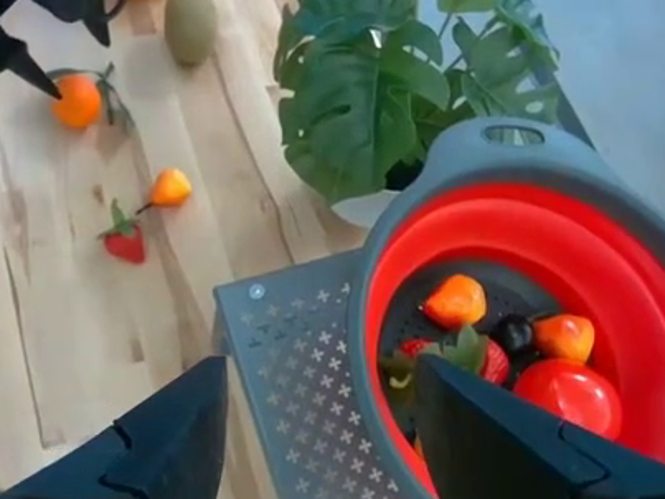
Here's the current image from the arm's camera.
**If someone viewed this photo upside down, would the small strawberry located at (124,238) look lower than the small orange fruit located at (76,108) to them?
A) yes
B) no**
B

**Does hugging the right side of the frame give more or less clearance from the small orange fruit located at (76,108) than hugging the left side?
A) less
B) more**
B

